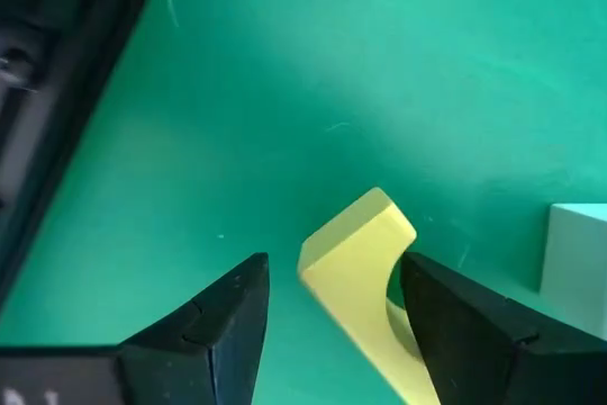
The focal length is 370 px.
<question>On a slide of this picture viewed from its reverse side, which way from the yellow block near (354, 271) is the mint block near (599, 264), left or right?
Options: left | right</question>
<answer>left</answer>
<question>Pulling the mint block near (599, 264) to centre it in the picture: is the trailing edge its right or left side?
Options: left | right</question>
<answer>right</answer>
